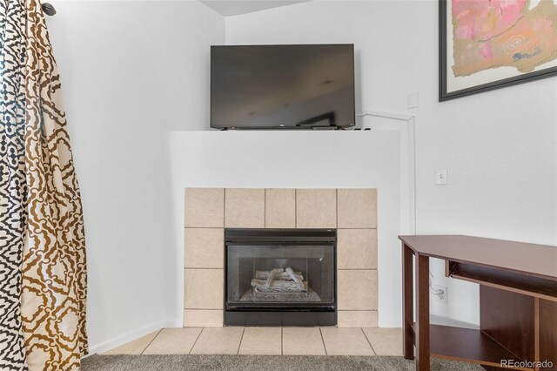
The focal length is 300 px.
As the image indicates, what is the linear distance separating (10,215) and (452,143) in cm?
241

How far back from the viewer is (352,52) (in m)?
2.19

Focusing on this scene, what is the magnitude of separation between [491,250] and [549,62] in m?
1.00

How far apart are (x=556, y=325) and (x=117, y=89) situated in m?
2.53

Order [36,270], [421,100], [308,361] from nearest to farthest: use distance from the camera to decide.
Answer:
1. [36,270]
2. [308,361]
3. [421,100]

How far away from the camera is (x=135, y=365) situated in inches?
63.0

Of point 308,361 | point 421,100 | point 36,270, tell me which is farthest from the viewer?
point 421,100

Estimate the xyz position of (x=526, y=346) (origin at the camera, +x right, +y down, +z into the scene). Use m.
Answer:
(1.12, 0.73, 1.35)

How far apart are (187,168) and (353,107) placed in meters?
1.28

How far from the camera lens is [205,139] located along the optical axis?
2.09 metres

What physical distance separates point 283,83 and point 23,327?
80.6 inches

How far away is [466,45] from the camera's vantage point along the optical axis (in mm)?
1814

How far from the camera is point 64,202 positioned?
1.49m

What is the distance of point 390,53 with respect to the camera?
2189mm

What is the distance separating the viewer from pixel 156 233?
204 cm

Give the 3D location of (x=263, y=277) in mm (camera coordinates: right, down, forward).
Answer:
(-109, 659, 2137)

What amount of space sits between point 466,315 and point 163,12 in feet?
9.33

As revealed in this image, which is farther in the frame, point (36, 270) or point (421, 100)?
point (421, 100)

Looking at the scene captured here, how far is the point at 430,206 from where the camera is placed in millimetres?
1992

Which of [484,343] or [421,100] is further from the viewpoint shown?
[421,100]

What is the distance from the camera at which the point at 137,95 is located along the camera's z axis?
77.1 inches

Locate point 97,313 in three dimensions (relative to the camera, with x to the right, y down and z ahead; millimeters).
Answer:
(-1057, 748, 1734)

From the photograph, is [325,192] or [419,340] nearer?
[419,340]
